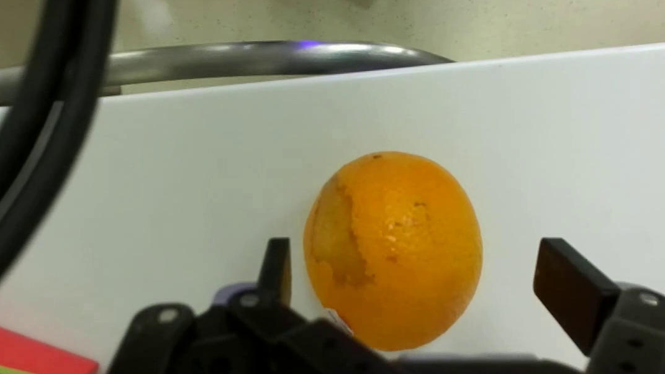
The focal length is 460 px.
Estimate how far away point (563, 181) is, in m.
0.259
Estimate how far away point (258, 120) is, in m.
0.255
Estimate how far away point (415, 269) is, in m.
0.179
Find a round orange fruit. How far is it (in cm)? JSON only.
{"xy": [393, 250], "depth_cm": 17.9}
